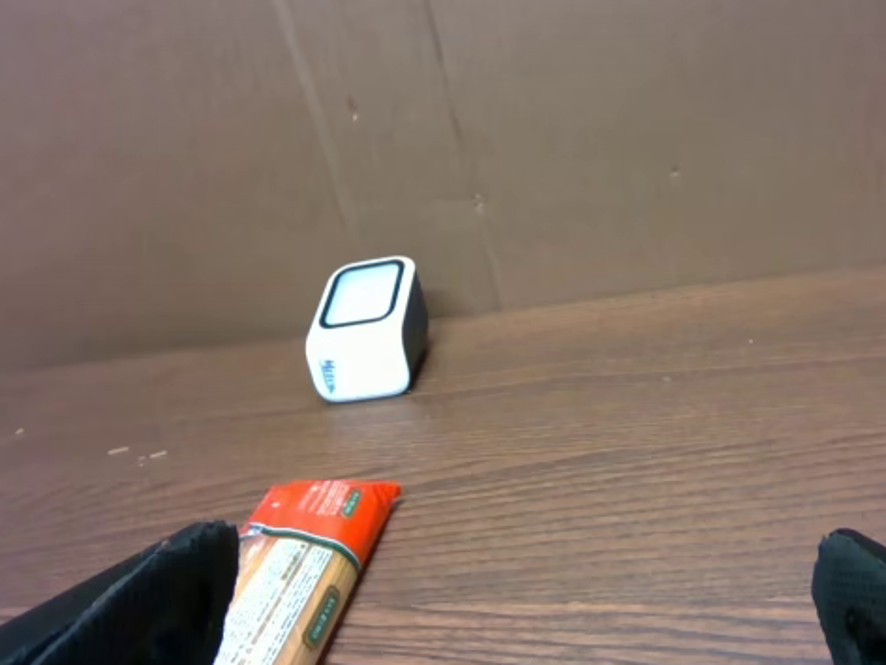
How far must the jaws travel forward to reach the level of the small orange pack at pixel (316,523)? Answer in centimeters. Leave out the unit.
20.2
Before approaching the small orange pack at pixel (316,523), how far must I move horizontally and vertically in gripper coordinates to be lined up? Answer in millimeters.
123 left and 175 down
